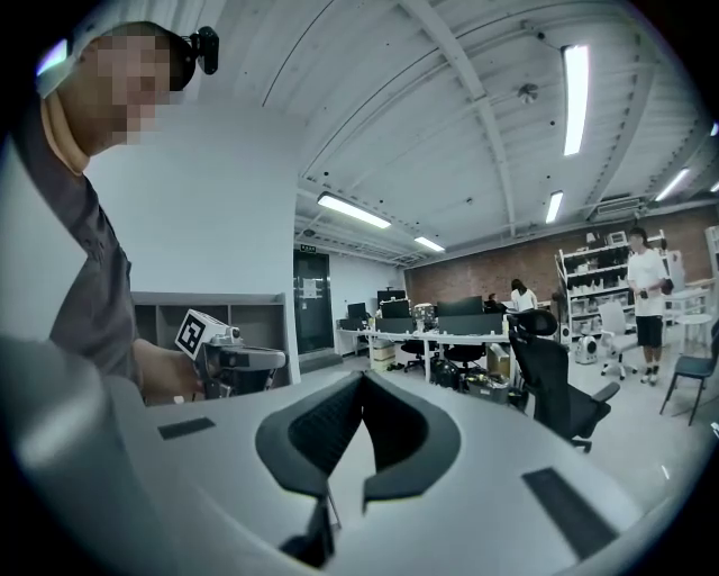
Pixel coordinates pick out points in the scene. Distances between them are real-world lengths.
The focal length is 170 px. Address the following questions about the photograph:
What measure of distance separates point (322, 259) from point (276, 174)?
327.4 cm

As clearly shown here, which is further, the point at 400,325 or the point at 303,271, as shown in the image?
the point at 303,271

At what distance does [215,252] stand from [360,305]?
3076mm

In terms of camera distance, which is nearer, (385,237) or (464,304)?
(464,304)

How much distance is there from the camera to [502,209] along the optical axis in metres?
2.553

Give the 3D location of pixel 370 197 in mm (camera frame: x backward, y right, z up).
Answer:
(-2386, 103, 1397)

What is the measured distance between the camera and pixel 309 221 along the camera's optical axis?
8.539ft

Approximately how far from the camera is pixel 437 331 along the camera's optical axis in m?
2.310

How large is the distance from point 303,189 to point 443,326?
2487 millimetres

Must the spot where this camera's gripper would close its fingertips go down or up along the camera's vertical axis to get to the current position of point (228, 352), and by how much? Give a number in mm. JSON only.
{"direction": "down", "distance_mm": 34}

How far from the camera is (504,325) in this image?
1532 mm

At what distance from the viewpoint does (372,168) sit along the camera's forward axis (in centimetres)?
178.2

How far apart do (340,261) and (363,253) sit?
645 mm

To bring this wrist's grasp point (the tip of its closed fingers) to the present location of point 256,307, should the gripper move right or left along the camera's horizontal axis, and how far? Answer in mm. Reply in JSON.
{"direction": "left", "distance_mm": 543}

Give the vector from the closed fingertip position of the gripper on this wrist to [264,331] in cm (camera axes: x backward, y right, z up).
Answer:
(-68.9, -50.9, -16.7)

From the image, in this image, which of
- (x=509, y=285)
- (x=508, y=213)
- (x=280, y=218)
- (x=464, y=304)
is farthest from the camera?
(x=509, y=285)

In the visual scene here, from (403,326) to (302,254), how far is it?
2806 millimetres

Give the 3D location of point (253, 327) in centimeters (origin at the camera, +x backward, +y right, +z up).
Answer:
(-75.9, -55.9, -19.7)

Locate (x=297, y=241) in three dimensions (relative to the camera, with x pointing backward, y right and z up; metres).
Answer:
(-3.228, -1.344, 0.971)

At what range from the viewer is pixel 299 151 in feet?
3.451

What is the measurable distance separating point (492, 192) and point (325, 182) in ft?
8.593

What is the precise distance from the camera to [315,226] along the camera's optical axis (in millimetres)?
2858

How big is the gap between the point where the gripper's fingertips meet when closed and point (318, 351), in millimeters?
4048

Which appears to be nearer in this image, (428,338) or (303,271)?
(428,338)

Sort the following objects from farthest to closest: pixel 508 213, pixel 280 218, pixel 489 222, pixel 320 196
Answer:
pixel 489 222
pixel 508 213
pixel 320 196
pixel 280 218

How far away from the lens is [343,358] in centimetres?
403.7

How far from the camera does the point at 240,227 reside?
758mm
